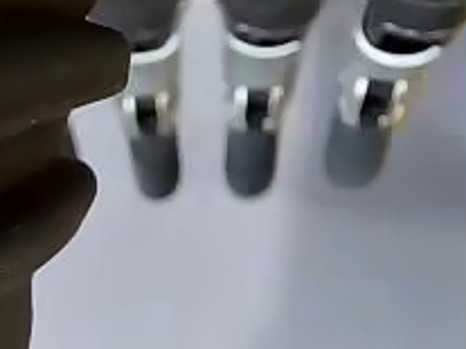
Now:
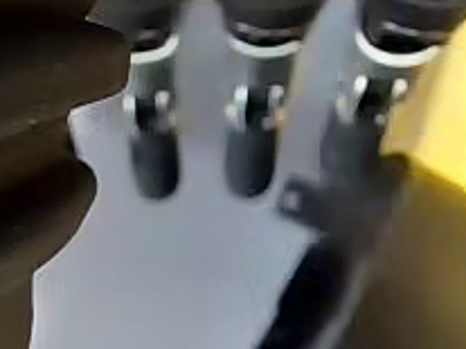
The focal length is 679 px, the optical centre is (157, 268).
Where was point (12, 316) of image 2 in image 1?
on the gripper
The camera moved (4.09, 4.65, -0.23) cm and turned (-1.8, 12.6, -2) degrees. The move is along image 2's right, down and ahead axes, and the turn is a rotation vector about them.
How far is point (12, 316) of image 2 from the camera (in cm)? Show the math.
In image 1: it moves with the camera, so can't triangulate
Estimated depth ≈ 7.2 cm
